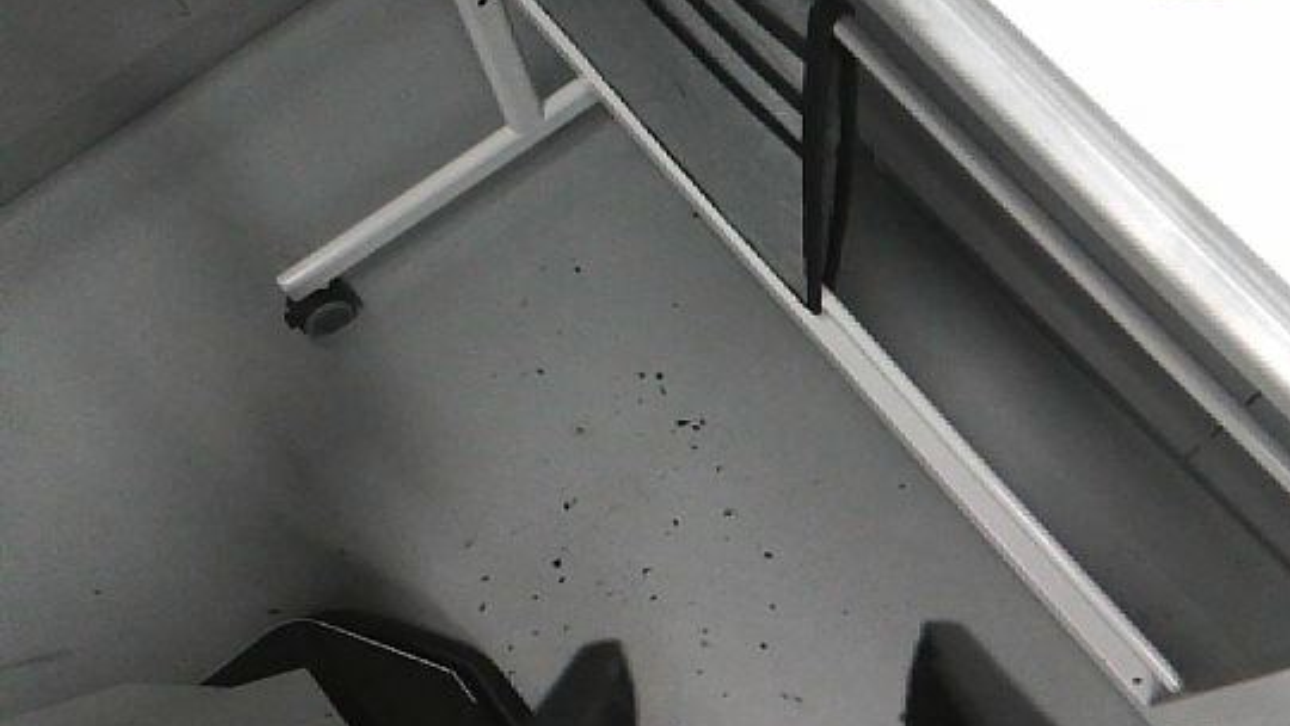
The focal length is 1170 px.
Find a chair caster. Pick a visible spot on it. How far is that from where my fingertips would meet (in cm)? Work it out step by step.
Where the fingertips would meet: pixel (780, 722), depth ≈ 11.7 cm
Chair caster: pixel (330, 309), depth ≈ 115.8 cm
Ahead = object depth - fingertip depth = 115.8 - 11.7 = 104.1 cm
Right of the fingertips ≈ -43.7 cm
Down from the fingertips ≈ -12.6 cm
Total distance = sqrt(ahead^2 + right^2 + down^2) = sqrt(104.1^2 + (-43.7)^2 + (-12.6)^2) = 113.6 cm
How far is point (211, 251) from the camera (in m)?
1.21
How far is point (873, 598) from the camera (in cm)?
107.4
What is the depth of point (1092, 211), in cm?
30.4
